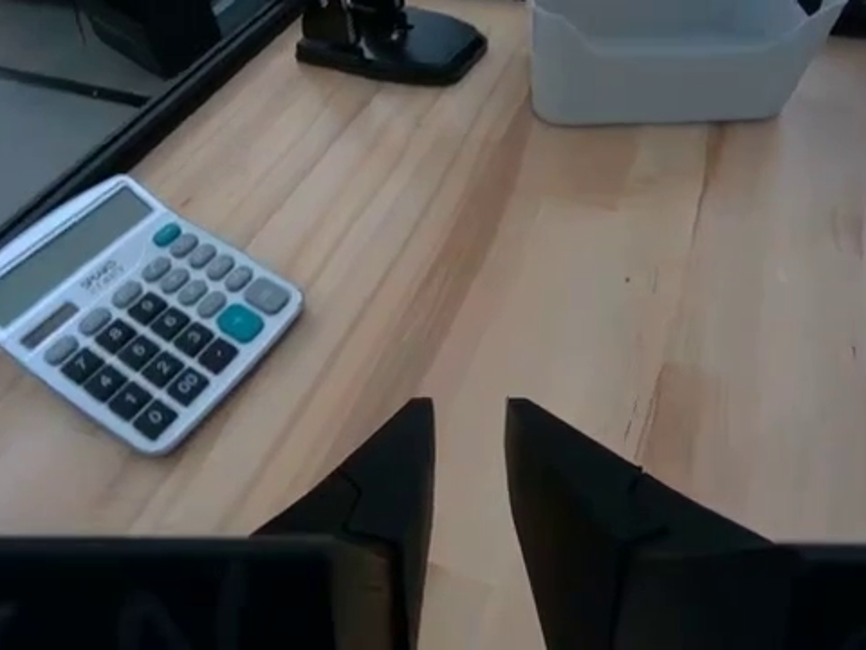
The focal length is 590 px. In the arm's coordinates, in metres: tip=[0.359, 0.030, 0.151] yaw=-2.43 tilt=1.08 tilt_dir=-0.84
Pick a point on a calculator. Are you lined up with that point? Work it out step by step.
Calculator: at (130, 307)
Where the gripper would land if it went straight down: below the image
Offset right in the image ≈ -0.176 m
Offset up in the image ≈ 0.160 m
Image right, in the arm's axes = (cos(yaw), sin(yaw)) = (cos(-2.43), sin(-2.43)) = (-0.757, -0.653)
Image up, in the arm's axes = (-sin(yaw), cos(yaw)) = (0.653, -0.757)
Move = offset right · image right + offset up · image up = -0.176 · (-0.757, -0.653) + 0.160 · (0.653, -0.757) = (0.238, -0.006) m
New position = tip + move = (0.359, 0.030) + (0.238, -0.006) = (0.597, 0.024) m
Length of the move = √(0.238² + (-0.006)²) = 0.238 m
Lined up (within 0.02 m)? 0.238 ≥ 0.02, so no
